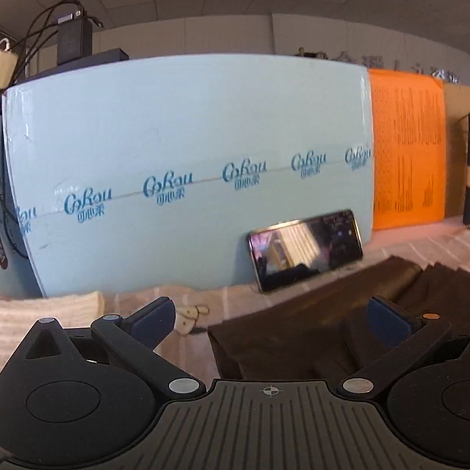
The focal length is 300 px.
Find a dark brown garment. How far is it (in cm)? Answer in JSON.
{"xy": [311, 330], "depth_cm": 22.2}
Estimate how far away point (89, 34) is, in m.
0.263
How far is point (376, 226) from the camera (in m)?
0.505
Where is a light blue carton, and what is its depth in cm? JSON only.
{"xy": [192, 160], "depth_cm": 29.2}
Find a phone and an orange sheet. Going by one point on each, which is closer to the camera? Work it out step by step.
Phone: pixel (307, 247), depth ≈ 36.2 cm
Orange sheet: pixel (408, 152), depth ≈ 47.5 cm
Comparison: 36.2 < 47.5
Closer: phone
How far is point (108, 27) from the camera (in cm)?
275.1
